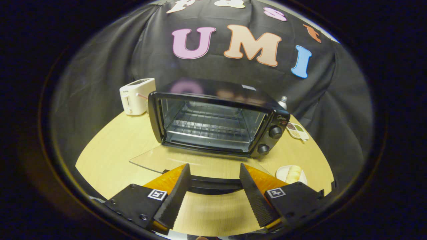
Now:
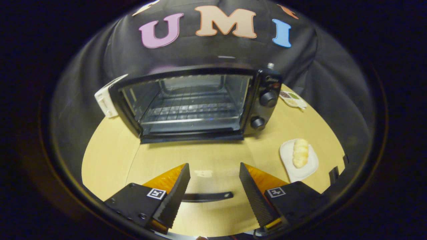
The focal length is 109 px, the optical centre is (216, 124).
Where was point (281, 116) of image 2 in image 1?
[284, 145]
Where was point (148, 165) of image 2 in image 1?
[163, 167]
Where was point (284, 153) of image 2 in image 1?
[279, 175]
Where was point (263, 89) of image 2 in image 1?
[273, 125]
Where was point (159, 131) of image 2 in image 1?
[180, 140]
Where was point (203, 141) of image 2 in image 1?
[216, 156]
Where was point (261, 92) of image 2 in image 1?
[271, 127]
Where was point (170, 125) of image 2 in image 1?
[190, 138]
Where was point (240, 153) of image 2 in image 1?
hidden
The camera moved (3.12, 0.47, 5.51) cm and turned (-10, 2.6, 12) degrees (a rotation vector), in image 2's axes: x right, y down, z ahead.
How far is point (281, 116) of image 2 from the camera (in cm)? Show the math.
In image 1: (284, 145)
Lens distortion: too large to triangulate
Estimated depth ≈ 34.0 cm
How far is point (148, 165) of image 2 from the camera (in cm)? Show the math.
In image 1: (163, 167)
Lens distortion: too large to triangulate
Estimated depth ≈ 19.7 cm
